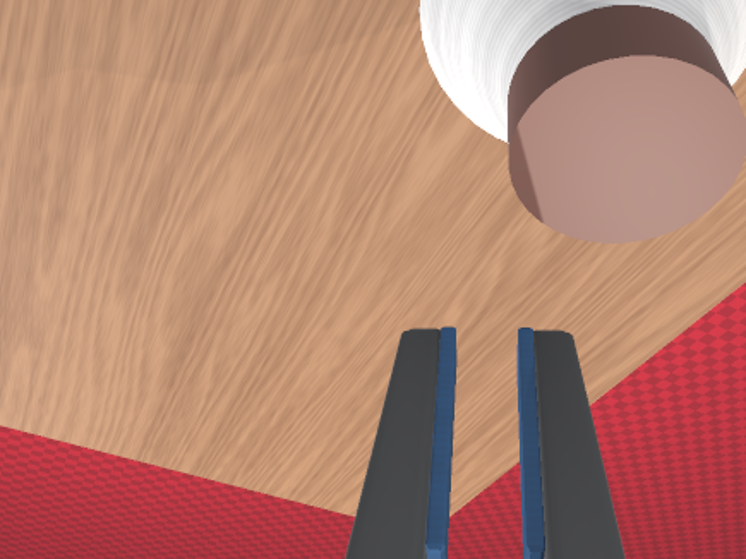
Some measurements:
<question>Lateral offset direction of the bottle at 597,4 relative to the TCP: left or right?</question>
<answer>right</answer>
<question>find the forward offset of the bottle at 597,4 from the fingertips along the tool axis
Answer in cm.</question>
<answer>1.8</answer>
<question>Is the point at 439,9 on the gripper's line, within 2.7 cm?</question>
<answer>No.</answer>
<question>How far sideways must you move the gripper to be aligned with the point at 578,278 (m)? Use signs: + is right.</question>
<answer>0.040</answer>
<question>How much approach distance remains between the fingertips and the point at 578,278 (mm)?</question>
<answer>131</answer>
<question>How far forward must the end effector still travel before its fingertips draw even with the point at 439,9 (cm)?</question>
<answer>3.6</answer>
